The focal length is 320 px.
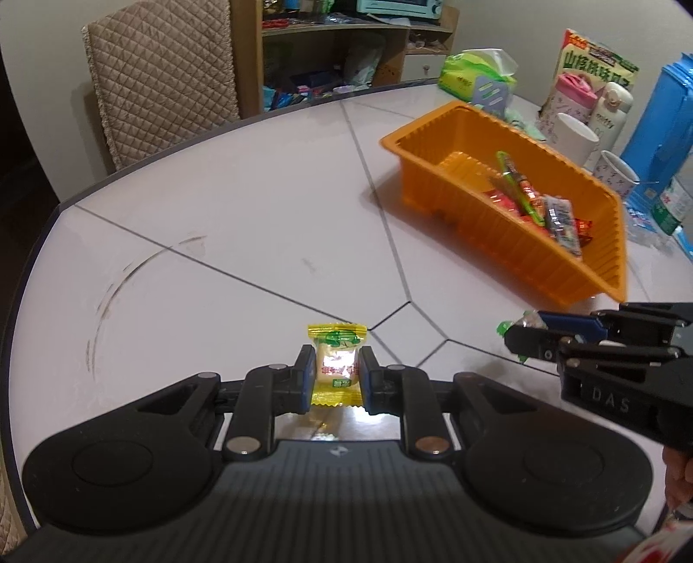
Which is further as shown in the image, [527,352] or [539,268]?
[539,268]

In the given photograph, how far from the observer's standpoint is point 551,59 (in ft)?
2.65

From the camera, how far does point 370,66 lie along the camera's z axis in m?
1.08

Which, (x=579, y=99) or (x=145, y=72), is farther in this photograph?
(x=145, y=72)

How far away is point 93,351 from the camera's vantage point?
208 millimetres

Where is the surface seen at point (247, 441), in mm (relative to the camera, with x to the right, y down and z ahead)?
(-19, 36, 61)

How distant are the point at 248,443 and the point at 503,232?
0.895 ft

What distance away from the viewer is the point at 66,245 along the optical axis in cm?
26.8

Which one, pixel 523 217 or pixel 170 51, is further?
pixel 170 51

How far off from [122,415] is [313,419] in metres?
0.16

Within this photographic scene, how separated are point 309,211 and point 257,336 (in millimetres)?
141

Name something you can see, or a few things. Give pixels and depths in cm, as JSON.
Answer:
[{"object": "yellow candy", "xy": [336, 365], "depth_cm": 15.4}]

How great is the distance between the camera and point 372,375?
107 millimetres

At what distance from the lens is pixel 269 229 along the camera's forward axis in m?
0.30

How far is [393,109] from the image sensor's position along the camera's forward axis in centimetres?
48.3

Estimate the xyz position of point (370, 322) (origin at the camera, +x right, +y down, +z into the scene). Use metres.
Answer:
(0.025, 0.038, 0.249)

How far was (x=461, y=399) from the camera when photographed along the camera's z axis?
8.4cm

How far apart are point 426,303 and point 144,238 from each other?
274 mm
